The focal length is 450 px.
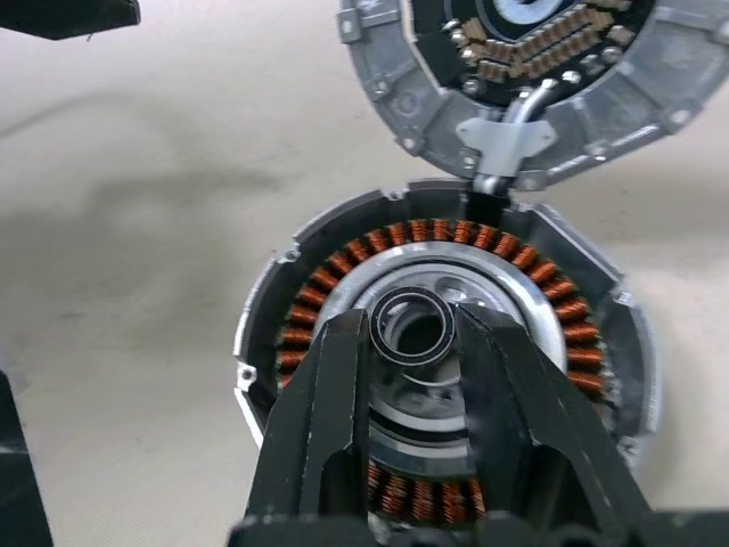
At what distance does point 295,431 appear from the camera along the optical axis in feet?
0.21

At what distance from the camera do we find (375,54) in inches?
4.61

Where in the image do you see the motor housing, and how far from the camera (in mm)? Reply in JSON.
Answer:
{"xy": [534, 290], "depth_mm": 110}

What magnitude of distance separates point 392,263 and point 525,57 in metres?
0.06

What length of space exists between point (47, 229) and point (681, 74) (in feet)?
0.70

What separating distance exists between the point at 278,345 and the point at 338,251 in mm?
30

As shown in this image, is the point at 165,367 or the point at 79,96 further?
the point at 79,96

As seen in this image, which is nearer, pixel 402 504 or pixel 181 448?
pixel 402 504

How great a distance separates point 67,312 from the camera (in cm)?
15.8

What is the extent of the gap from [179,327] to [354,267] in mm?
66

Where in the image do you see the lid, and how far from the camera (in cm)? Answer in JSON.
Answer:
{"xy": [655, 97], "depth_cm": 9.8}

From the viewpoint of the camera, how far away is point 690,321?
0.408 ft

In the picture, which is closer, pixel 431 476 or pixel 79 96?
pixel 431 476

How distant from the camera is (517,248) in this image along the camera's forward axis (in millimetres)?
119

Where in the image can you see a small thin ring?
[393,309]

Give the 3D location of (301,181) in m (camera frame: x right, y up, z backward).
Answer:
(-0.022, 0.036, -0.175)

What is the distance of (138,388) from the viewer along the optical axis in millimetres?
138

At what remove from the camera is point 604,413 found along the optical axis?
0.10 meters

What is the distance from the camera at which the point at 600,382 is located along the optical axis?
0.325 ft

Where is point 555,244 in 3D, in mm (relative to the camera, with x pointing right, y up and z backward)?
(50, 8, -115)
